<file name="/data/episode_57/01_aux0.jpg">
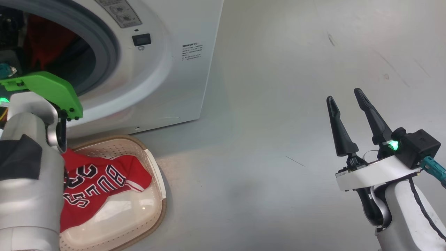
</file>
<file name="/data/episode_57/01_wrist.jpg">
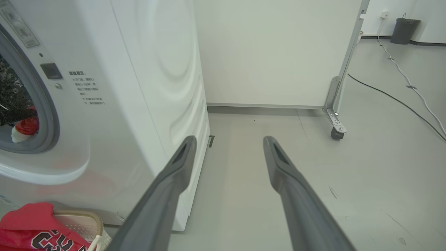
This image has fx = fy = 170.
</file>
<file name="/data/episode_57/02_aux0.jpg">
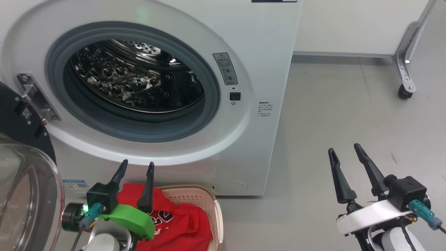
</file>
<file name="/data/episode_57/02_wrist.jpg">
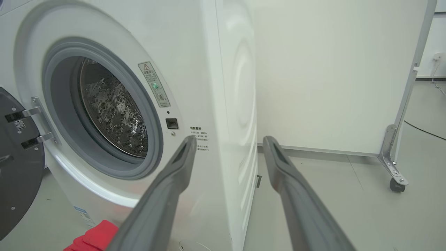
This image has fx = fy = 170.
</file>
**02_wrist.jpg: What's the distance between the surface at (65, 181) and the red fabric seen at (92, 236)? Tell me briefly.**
Estimated: 20cm.

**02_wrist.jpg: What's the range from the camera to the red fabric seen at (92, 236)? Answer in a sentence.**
I'd say 47cm.

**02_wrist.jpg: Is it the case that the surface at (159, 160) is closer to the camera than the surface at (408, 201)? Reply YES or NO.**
YES

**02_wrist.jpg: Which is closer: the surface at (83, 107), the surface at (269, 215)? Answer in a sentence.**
The surface at (83, 107) is in front.

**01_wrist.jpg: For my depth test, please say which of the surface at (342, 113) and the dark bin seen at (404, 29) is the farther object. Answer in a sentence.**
The more distant is the dark bin seen at (404, 29).

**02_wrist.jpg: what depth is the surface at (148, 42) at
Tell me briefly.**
Around 25cm.

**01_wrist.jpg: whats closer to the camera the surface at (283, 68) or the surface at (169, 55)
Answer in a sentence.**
I'd say the surface at (169, 55).

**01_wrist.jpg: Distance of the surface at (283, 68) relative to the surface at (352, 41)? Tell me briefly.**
Close to 28cm.

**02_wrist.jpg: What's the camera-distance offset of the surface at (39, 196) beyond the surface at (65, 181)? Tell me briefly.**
Looks like 34cm.

